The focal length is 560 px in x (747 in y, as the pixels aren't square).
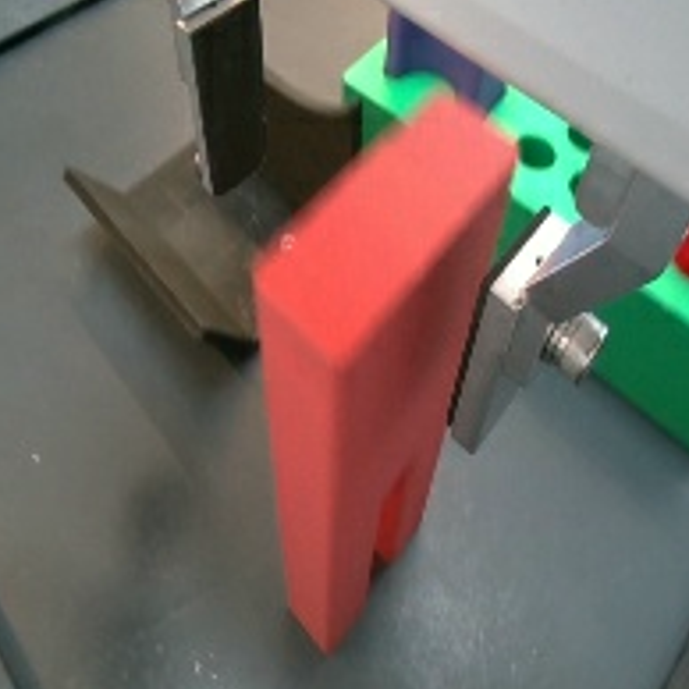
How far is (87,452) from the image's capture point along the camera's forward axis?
255mm

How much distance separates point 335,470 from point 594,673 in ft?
0.516

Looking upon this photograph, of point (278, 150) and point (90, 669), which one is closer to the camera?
point (90, 669)

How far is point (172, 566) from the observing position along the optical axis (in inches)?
9.11

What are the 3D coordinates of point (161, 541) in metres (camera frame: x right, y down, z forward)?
(-0.080, 0.065, 0.237)

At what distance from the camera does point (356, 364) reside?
0.104 meters

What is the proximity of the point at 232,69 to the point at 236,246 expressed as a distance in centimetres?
15.4

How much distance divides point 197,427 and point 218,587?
61 millimetres

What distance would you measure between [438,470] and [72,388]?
18.3 centimetres

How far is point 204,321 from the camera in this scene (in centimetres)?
25.1

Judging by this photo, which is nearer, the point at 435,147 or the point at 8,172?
the point at 435,147

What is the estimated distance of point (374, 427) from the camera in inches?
5.11

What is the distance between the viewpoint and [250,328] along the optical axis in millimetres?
284

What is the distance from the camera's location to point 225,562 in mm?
233

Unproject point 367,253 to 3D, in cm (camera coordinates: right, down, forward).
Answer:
(0.4, -1.3, 11.1)

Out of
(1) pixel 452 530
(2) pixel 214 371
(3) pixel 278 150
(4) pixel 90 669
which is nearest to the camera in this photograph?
(4) pixel 90 669

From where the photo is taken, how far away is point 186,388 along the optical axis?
0.897ft

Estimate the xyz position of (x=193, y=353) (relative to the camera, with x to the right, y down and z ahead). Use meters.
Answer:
(-0.078, 0.004, 0.283)

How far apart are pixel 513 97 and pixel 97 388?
24.7 cm

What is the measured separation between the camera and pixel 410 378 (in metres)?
0.135

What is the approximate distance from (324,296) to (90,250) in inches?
10.09

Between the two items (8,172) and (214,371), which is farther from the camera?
(8,172)

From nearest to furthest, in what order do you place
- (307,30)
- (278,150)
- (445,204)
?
(445,204) < (278,150) < (307,30)
